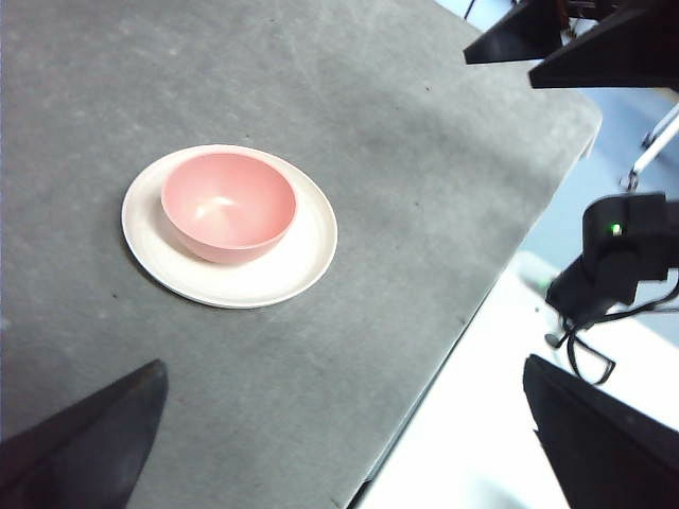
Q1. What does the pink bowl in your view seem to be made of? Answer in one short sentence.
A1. It seems to be made of smooth, glossy plastic or glazed ceramic.

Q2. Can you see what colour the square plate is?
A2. The plate is round, not square; it's white.

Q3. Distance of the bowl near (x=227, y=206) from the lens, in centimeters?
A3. 48.8 cm

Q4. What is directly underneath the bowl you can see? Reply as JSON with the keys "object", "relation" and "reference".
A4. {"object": "plate", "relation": "under", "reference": "bowl"}

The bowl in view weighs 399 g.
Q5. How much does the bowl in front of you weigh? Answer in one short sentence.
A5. The bowl weighs 399 g.

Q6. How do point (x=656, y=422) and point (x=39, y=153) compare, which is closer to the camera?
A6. Point (x=656, y=422)

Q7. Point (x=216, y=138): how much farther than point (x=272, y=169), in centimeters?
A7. 8.5 cm

